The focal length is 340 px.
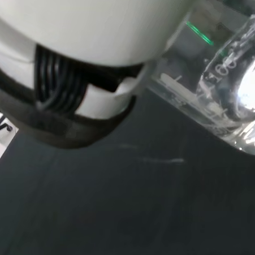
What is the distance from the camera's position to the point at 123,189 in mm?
352

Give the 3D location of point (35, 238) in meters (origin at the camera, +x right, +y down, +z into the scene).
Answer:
(-0.108, 0.131, 0.408)

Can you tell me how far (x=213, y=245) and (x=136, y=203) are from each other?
0.100 meters

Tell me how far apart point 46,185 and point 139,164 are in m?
0.179

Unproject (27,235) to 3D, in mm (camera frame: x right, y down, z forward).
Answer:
(-122, 132, 427)

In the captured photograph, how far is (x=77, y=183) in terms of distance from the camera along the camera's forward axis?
424 mm

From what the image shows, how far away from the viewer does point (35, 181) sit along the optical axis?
0.519 m

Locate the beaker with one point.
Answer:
(250, 90)

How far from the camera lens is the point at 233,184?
25.9cm

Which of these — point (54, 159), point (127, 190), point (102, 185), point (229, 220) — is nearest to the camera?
point (229, 220)

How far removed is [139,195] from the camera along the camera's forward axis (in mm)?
328

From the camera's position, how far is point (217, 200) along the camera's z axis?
26.0 centimetres

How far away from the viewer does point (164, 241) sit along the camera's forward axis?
0.269 meters

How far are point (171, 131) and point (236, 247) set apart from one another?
0.514 ft

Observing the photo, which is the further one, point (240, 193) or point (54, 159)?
point (54, 159)

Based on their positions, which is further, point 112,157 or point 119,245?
point 112,157

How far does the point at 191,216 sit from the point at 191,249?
0.027 m

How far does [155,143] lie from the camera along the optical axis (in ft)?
1.201
